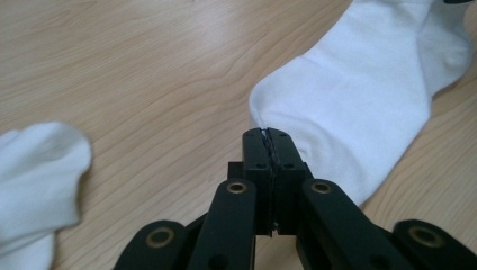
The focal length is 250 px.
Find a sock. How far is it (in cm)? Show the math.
Pixel: (347, 98)
Edge pixels: (325, 36), (427, 119)
Apparent span = √((427 − 325)² + (119 − 36)²) = 132 px
True span ≈ 8.0 cm
Distance = focal length × true span ÷ apparent span = 250 × 8.0 ÷ 132 = 15.2 cm
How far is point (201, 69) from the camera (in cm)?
18.9
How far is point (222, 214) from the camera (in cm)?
6.1
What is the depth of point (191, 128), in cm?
16.2
